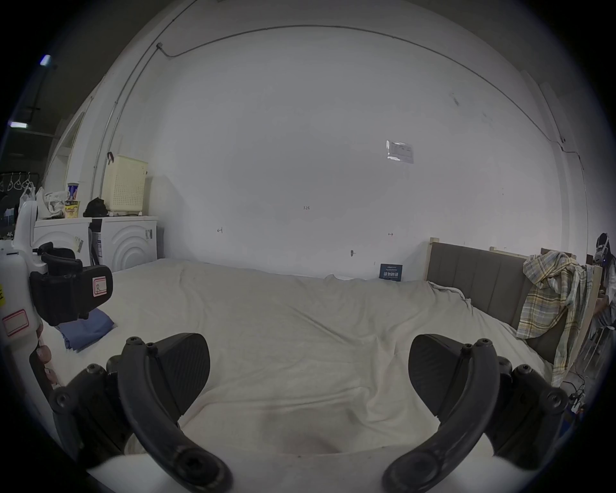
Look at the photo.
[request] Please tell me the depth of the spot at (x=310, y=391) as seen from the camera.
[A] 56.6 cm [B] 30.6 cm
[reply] [B]
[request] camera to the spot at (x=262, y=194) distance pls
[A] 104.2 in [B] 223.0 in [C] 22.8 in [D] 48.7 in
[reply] [D]
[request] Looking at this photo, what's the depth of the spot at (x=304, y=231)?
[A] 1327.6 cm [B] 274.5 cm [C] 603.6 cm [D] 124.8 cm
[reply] [D]
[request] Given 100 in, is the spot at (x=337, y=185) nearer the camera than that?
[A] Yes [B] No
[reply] [A]
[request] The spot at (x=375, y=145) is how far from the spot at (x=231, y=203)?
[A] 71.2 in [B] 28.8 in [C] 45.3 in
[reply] [C]
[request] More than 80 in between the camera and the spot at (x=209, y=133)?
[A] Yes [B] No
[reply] [B]
